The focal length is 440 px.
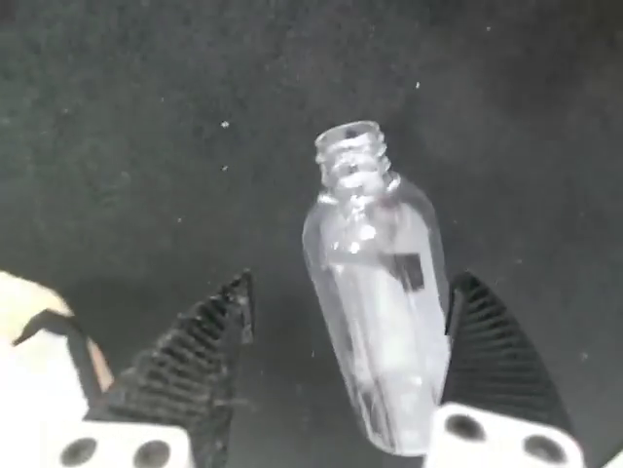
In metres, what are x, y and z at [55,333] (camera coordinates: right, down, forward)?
(-0.096, 0.040, 0.169)

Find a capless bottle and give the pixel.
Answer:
[381,292]

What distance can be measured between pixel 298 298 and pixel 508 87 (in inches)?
4.08

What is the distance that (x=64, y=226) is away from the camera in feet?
0.504

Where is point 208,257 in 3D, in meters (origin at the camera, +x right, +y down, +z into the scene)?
(-0.036, 0.011, 0.162)

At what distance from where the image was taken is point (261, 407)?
0.193 metres

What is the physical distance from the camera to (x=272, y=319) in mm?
175

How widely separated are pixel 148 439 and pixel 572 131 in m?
0.154

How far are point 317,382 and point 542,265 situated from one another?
0.102m

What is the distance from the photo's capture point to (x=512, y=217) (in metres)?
0.162

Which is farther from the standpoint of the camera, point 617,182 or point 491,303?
point 617,182

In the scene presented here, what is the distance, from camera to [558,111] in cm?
14.6

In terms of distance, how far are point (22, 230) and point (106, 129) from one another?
49 mm

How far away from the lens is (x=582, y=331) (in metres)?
0.186

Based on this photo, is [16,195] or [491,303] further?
[16,195]

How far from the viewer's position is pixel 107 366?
0.589 feet

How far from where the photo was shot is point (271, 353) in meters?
0.182
